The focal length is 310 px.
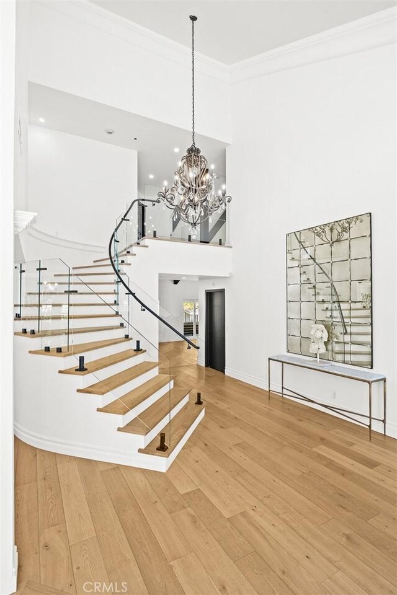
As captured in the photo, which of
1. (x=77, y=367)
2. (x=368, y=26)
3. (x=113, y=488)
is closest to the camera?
(x=113, y=488)

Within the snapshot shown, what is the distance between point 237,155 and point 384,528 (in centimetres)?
673

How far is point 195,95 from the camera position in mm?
6789

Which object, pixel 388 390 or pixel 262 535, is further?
pixel 388 390

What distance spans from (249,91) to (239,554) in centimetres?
770

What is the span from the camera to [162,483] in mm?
2992

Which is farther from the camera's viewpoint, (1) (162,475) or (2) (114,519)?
(1) (162,475)

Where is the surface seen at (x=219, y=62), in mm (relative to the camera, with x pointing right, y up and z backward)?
(474, 5200, -6855)

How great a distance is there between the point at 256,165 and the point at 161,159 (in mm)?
3310

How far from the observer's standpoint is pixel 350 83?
15.0 feet

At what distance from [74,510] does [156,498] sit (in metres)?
0.70

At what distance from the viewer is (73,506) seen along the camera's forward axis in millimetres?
2672

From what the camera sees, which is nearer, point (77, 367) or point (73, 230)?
point (77, 367)

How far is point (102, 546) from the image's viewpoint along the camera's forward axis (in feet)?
7.31

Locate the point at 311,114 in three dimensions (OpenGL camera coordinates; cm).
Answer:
(189, 307, -519)

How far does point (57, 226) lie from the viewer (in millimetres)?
7219

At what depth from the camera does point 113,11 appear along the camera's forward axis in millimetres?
5703

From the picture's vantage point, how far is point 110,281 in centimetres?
579

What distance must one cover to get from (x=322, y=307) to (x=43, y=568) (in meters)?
4.47

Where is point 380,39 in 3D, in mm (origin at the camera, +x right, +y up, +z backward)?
(2477, 3515, -4211)

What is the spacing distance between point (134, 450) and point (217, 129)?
6657 mm

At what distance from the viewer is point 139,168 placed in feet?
30.3

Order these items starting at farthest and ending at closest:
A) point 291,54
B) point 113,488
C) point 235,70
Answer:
point 235,70 → point 291,54 → point 113,488
